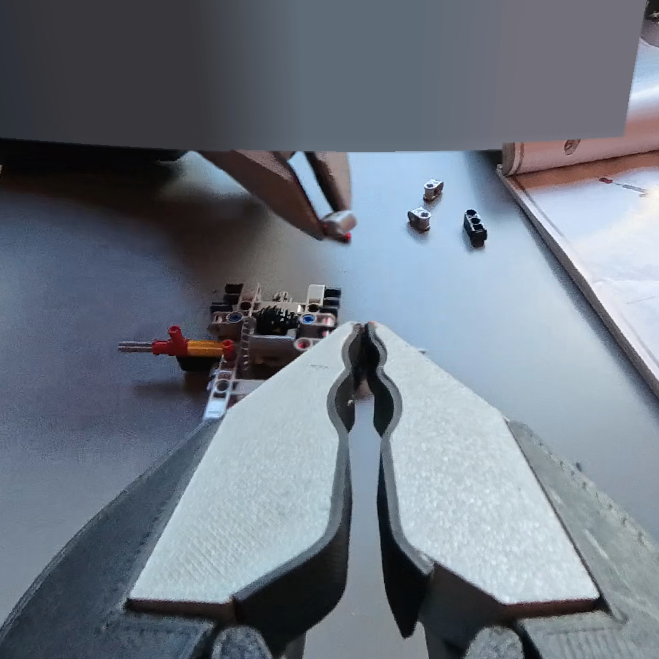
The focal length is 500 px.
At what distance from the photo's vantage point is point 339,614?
0.515 feet

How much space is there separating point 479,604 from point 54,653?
0.171ft

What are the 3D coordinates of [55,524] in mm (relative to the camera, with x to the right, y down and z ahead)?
(-102, 74, 190)

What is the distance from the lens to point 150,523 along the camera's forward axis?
0.244 feet

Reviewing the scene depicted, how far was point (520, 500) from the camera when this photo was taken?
7.5cm

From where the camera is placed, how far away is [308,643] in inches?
5.97

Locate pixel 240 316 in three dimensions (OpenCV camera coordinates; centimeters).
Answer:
(-3.7, -0.5, 22.3)

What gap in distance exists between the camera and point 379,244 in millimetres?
290

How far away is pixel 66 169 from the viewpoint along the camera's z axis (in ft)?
1.237

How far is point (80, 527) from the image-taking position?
18.9 centimetres

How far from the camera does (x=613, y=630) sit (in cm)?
5.6

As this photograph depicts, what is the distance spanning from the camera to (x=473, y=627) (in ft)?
0.203

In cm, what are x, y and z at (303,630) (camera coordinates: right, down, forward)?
(-0.3, 4.6, 7.2)
